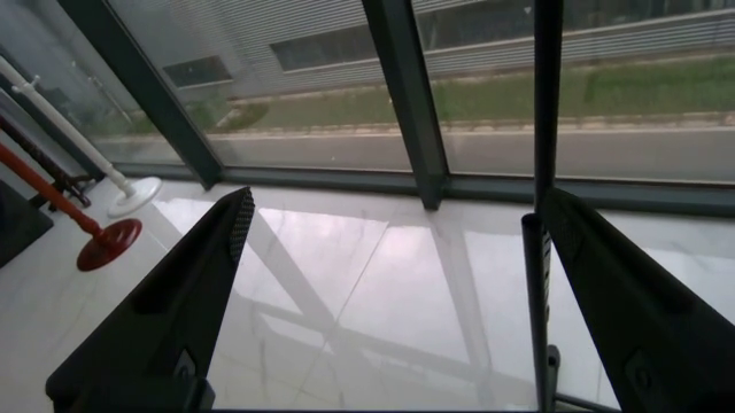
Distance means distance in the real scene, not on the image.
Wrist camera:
The distance separating point x=69, y=242 and point x=370, y=94 is roughly 1.91 metres.
As for point x=346, y=21 and point x=53, y=221, the farther away is point x=53, y=221.
Point x=577, y=343 appears at a camera distance of 0.80 metres.
The distance separating point x=191, y=64 and point x=577, y=343 is roughly 1.57 metres.
Seen from the camera, point x=69, y=242 lies at a depth of 2.05 metres.
The nearer to the camera, of point x=370, y=94 and point x=106, y=213, is point x=370, y=94.
From where the picture was taken, point x=191, y=64 is about 1.47 metres away.
